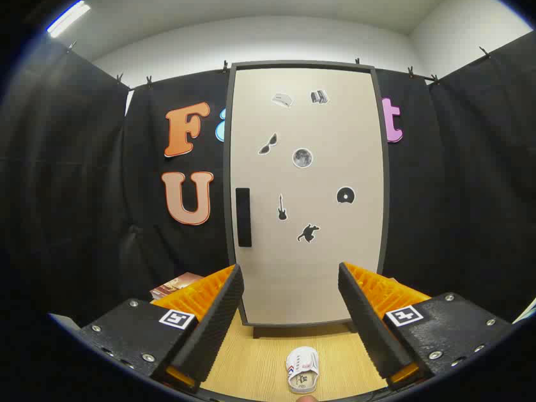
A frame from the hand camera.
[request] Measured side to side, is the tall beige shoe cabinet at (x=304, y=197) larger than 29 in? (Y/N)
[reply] N
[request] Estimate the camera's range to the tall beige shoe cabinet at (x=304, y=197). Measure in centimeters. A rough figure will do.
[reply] 43 cm
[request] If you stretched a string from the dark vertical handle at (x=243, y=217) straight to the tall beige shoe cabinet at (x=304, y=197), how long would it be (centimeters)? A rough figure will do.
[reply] 14 cm
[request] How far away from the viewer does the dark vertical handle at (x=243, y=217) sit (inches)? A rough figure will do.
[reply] 16 in
